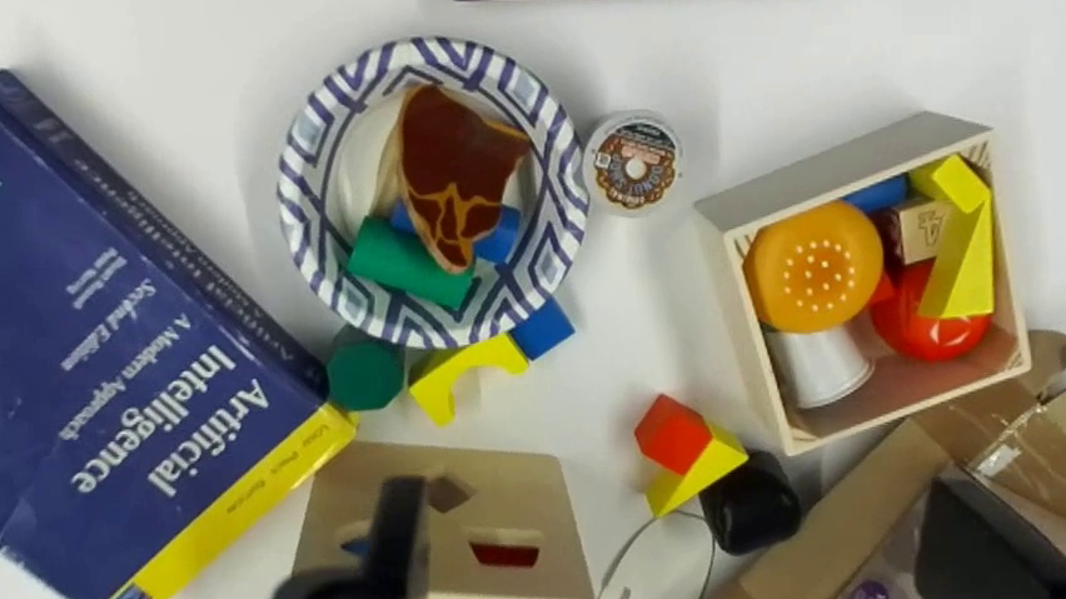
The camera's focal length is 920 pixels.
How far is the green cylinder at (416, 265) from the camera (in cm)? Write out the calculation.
True size ≈ 6.3 cm
Opposite edges: (354, 241), (470, 286)
Apparent size = √((470 - 354)² + (286 - 241)²) = 124 px
Depth = focal length · true size / apparent size = 920 · 6.3 / 124 = 46.7 cm
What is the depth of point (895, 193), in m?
0.472
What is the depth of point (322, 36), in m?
0.449
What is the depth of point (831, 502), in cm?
56.1
